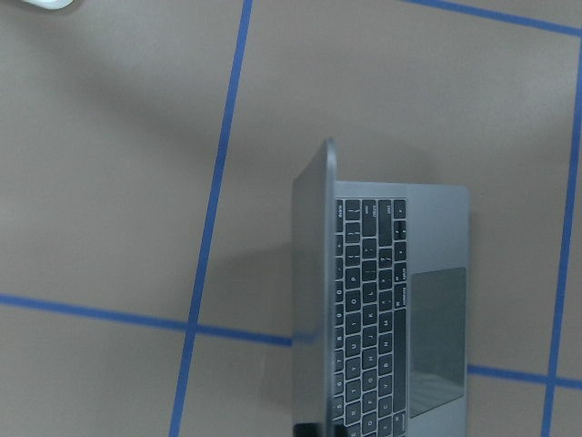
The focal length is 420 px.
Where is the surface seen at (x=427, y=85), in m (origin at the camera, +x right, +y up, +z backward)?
(0.156, 0.154, -0.481)

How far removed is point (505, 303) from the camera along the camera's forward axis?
0.467m

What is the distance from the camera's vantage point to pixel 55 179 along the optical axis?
447 millimetres

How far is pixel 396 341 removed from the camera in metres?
0.420

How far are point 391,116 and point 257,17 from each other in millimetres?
186

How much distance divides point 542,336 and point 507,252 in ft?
0.326

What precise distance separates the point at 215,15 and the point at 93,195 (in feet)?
0.780

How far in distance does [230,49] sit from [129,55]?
0.362 feet

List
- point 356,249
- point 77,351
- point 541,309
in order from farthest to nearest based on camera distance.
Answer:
point 541,309 > point 77,351 > point 356,249

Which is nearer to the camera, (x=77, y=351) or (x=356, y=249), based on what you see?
(x=356, y=249)

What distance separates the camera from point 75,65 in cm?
45.8

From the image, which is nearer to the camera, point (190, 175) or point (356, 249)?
point (356, 249)

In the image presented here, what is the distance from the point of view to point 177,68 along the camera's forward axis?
1.516ft

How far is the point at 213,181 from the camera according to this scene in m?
0.452

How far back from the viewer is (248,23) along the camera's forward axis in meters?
0.471

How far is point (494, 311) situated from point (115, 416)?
0.418m

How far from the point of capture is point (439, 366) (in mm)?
440

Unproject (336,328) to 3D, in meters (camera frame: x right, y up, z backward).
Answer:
(0.043, -0.100, -0.392)

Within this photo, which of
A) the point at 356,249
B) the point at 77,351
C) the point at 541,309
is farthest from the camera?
the point at 541,309

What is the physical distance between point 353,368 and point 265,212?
17.9 centimetres

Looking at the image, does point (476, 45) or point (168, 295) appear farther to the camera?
point (476, 45)

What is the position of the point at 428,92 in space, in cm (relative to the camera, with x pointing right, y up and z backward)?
(15.7, 14.5, -48.0)

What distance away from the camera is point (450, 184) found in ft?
1.552
